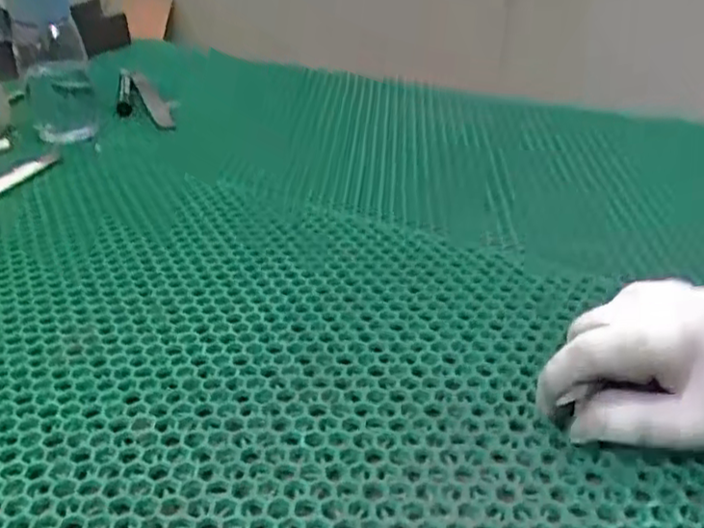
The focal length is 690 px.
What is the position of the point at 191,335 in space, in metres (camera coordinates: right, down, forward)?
(-0.097, 0.044, 0.419)

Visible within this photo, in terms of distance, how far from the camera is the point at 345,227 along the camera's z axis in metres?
0.528

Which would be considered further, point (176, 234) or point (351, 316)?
point (176, 234)

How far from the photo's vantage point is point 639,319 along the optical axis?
322 millimetres

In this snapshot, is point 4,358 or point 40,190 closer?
point 4,358

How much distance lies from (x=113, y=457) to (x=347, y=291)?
17.8cm

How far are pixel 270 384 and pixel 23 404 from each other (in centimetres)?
13.2

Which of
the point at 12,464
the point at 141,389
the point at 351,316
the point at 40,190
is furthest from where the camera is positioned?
the point at 40,190

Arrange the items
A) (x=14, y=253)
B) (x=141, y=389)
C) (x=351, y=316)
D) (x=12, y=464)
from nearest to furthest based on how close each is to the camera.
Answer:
(x=12, y=464), (x=141, y=389), (x=351, y=316), (x=14, y=253)

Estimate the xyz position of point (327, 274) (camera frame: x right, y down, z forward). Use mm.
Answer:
(-16, 7, 472)

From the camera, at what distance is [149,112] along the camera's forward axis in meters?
0.757

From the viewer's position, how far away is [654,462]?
1.051ft

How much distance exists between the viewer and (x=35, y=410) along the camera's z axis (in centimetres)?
36.9

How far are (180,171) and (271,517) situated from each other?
0.407 m

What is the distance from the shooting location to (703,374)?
301 mm

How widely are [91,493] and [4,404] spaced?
92 millimetres

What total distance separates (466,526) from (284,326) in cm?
17.3

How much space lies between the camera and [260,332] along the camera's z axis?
1.370 feet

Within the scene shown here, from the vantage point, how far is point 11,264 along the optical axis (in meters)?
0.497

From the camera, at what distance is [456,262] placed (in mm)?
471

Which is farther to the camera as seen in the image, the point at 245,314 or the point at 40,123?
the point at 40,123

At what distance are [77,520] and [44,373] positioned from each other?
0.115 meters

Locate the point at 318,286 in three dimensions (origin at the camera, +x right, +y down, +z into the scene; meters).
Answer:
(-0.022, 0.015, 0.457)
